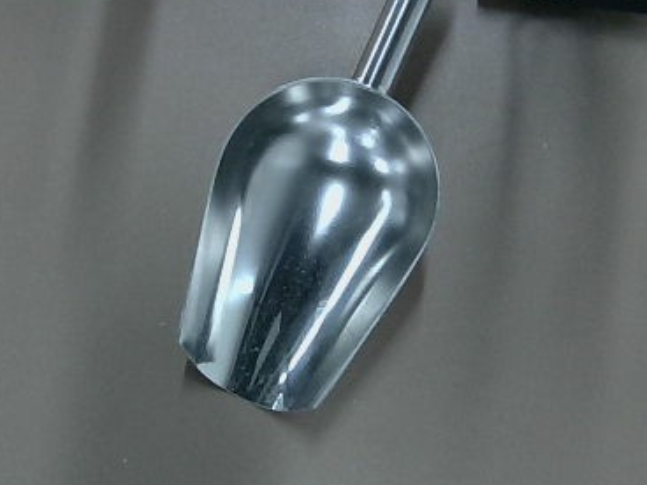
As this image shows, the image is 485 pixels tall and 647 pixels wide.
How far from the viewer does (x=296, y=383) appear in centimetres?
35.4

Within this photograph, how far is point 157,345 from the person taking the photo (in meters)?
0.379

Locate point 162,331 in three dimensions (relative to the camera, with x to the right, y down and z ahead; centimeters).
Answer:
(-7.6, 4.2, 38.0)

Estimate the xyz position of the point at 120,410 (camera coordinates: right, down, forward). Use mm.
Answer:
(-94, 78, 374)

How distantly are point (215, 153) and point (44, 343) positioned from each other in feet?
0.400

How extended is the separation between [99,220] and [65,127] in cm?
5.1

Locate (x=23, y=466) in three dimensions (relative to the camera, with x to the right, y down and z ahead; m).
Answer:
(-0.139, 0.104, 0.370)

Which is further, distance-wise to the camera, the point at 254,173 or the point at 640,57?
the point at 640,57

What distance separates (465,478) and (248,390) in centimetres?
10.4

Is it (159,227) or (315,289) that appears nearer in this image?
(315,289)

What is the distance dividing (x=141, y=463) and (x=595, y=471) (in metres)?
0.204

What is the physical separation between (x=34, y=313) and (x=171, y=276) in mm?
68

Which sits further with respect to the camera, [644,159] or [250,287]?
[644,159]

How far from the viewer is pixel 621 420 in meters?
0.370

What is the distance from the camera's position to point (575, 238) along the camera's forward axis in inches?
15.13

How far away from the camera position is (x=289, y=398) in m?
0.355

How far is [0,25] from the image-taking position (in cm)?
40.8

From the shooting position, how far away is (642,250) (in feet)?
1.256

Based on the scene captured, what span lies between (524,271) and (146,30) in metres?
0.220

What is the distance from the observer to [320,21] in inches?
15.95

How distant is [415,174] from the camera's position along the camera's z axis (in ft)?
1.157
